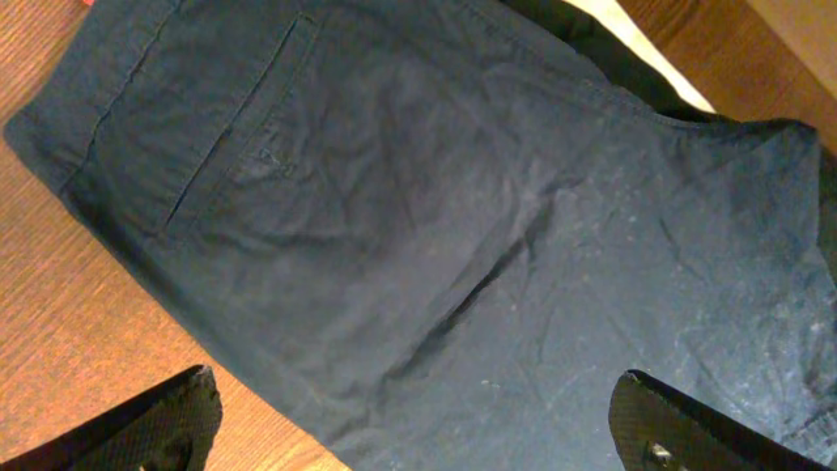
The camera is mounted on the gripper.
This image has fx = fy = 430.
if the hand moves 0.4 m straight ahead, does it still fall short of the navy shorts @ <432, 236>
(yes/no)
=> No.
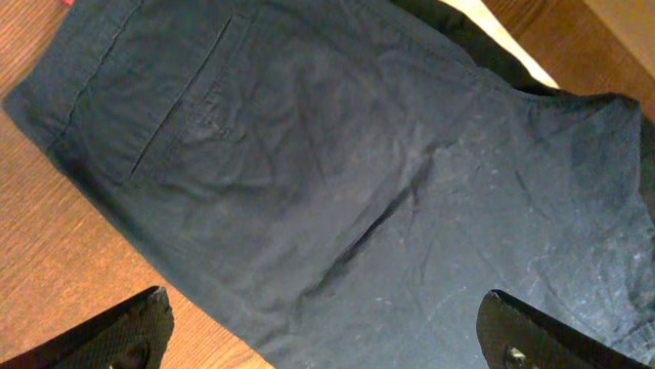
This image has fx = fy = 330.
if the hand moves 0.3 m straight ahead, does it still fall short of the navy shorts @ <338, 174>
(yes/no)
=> No.
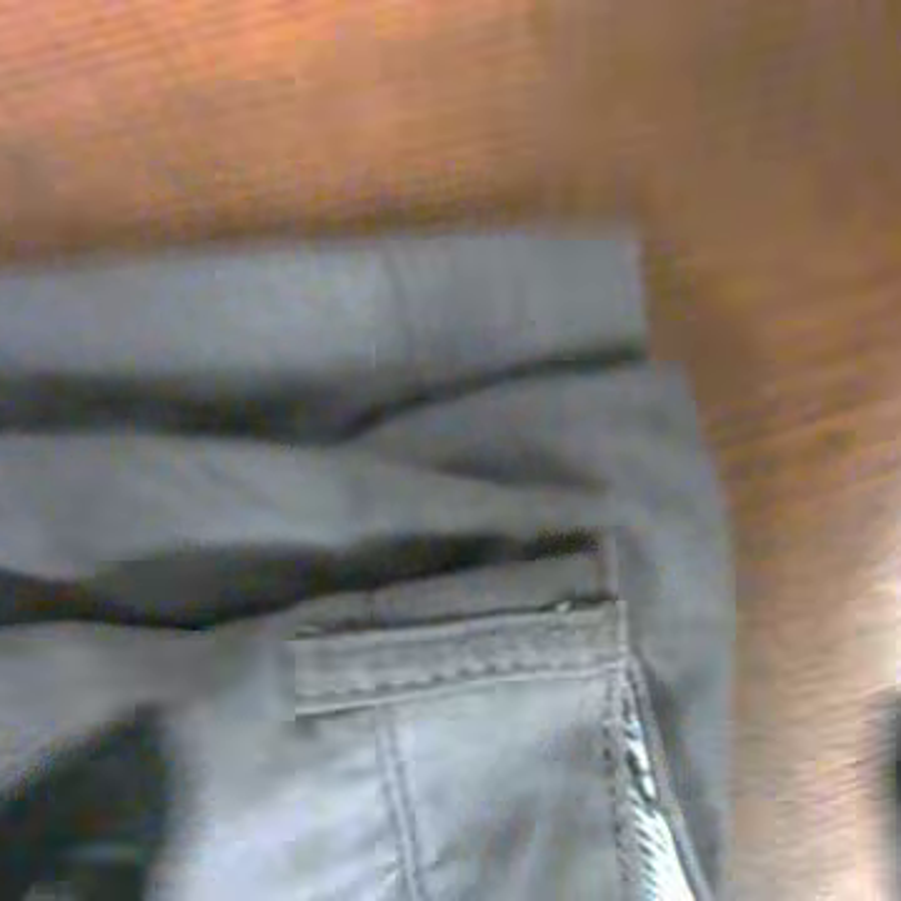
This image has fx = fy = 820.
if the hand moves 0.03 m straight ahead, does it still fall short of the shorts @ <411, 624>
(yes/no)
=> Yes.
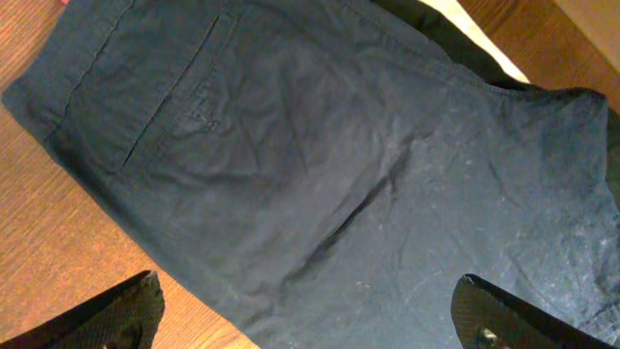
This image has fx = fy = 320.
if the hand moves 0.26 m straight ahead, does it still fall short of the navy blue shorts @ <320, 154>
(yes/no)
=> No.
